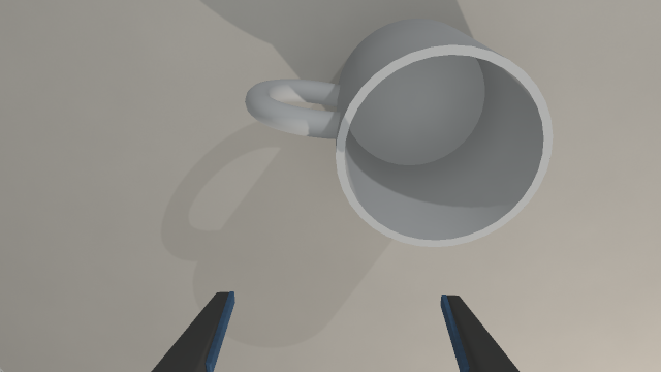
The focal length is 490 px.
Input: What left-right and up-down translation of the end effector aligns it with the point at <319, 343>, leaving depth alone (centimeters)? Use a full sentence.
Output: Aiming the tool tip at the point at <319, 343> without moving forward requires 1.1 centimeters to the left and 11.4 centimeters down.
Input: How far does the mug lie from the point of view of this shot (centimeters)? Use a full sentence.
Output: The mug is at a depth of 23.9 centimeters.
Input: Sideways and up-down adjustment to point the claw at the mug (centimeters)? Use a full sentence.
Output: In the plane perpendicular to the gripper's axis, the tool must move to align with the mug by 4.2 centimeters to the right and 2.5 centimeters up.
Input: Please find the distance between the point at <228, 160> and the gripper's fingertips. [centimeters] Use a full sentence.
Output: Measured from the fingertips, the point at <228, 160> is 11.8 centimeters away.
Input: Left of the end effector or right of it, where's the point at <243, 178>? Use a full sentence.
Output: Horizontally, the point at <243, 178> is offset from the gripper to the left.
